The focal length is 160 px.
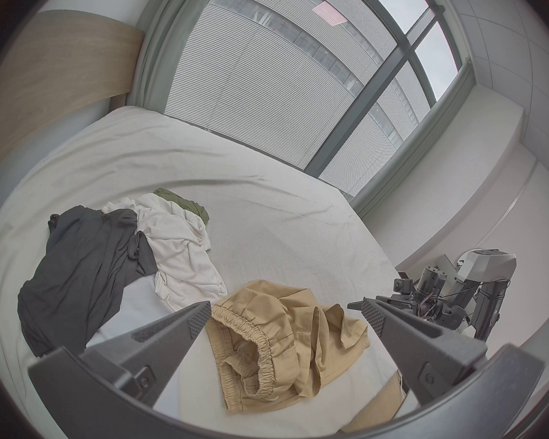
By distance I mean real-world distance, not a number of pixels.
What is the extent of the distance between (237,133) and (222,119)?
0.16 meters

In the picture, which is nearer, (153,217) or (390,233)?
(153,217)

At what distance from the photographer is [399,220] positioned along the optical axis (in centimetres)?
166.2

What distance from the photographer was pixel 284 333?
0.791 feet

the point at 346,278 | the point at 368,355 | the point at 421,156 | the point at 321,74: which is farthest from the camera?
the point at 421,156

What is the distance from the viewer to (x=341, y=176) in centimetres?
160.6

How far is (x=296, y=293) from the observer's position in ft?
1.23

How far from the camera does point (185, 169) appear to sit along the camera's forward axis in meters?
0.56

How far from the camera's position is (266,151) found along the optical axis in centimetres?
132.4

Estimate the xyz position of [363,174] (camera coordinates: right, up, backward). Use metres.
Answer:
(0.996, 0.517, -1.628)

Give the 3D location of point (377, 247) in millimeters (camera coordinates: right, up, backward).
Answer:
(771, -213, -1069)

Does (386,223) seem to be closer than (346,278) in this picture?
No

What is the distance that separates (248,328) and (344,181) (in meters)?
1.75

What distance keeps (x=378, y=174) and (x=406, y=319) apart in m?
2.00

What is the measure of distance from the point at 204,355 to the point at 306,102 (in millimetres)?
1526

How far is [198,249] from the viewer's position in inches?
13.29

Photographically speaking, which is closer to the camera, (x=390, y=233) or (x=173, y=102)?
(x=173, y=102)

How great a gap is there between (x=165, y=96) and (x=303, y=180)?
1.13 meters

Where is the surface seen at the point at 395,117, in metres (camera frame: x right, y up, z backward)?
(1.196, 1.034, -1.193)

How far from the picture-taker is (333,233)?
82.1cm

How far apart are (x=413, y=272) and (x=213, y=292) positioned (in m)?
2.60

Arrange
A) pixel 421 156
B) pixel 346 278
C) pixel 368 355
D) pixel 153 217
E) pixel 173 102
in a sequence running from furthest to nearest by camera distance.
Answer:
1. pixel 421 156
2. pixel 173 102
3. pixel 346 278
4. pixel 368 355
5. pixel 153 217

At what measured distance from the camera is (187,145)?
2.276ft
